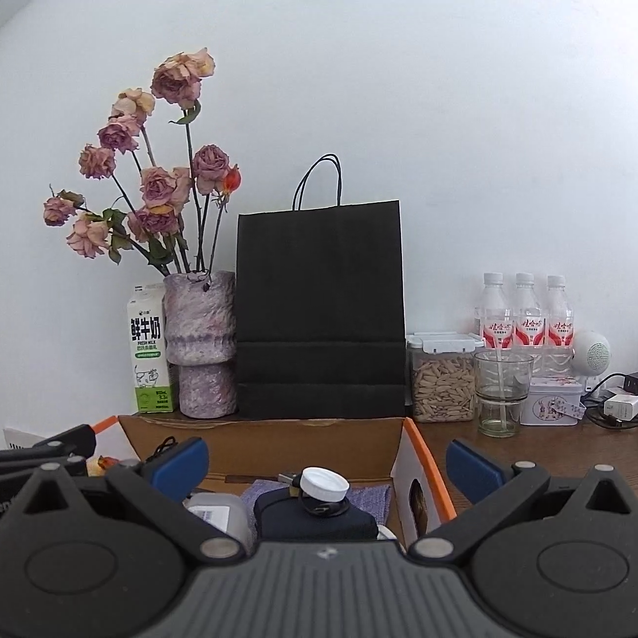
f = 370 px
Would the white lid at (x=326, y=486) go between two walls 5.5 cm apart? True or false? true
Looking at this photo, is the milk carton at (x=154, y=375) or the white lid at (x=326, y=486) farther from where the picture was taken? the milk carton
